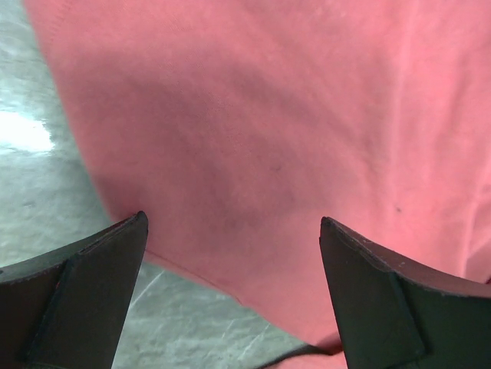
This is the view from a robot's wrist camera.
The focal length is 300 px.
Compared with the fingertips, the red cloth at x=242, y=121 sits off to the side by 0.4 cm to the right.
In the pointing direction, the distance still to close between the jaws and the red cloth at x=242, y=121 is 4.5 cm.
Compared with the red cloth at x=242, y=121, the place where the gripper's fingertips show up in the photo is lower.
